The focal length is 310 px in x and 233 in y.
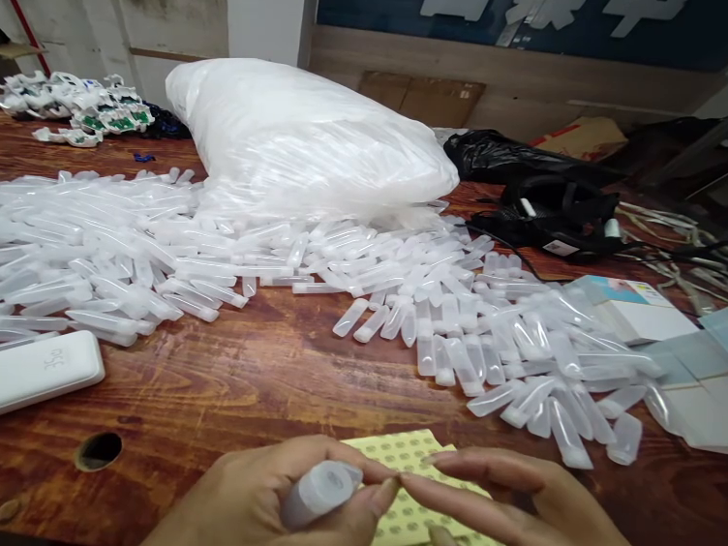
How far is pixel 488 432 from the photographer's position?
0.32 meters

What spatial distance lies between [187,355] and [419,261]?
13.40 inches

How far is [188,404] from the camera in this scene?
0.25m

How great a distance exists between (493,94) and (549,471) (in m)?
2.26

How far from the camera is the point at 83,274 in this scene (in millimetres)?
291

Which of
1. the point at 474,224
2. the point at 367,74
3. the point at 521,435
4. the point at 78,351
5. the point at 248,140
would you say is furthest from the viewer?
the point at 367,74

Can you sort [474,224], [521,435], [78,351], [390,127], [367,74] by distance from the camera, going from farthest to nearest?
[367,74] → [474,224] → [390,127] → [521,435] → [78,351]

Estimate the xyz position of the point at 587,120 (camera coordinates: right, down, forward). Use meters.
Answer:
(1.147, -1.071, 1.924)

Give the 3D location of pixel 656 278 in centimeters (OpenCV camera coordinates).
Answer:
(48.5, 1.3, 64.5)

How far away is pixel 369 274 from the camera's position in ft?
1.37

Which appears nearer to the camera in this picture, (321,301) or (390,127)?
(321,301)

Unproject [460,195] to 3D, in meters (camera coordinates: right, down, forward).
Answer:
(0.218, -0.242, 0.788)

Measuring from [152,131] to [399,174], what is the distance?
740 mm

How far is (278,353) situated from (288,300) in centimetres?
9.4

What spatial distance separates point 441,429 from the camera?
0.30 meters

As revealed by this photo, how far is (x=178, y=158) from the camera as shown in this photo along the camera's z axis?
633mm

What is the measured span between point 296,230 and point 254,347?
8.50 inches

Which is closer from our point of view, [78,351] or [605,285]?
[78,351]

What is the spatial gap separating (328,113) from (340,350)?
441mm

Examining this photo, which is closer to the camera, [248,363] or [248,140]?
[248,363]

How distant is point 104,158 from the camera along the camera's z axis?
0.56 metres

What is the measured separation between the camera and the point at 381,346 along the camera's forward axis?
361 millimetres

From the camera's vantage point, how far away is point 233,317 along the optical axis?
333mm
